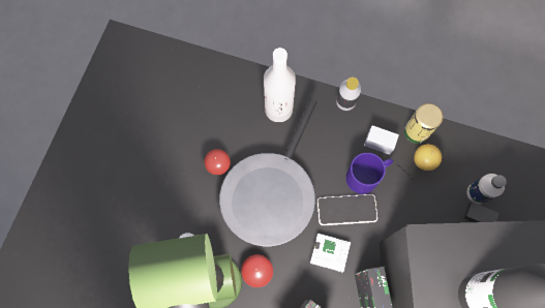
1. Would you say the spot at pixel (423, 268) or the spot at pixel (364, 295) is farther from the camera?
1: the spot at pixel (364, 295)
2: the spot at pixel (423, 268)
1
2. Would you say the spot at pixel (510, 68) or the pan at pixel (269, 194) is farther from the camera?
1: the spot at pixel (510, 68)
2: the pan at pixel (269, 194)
1
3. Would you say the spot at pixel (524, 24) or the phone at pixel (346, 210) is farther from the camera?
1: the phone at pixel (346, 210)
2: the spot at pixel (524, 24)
2
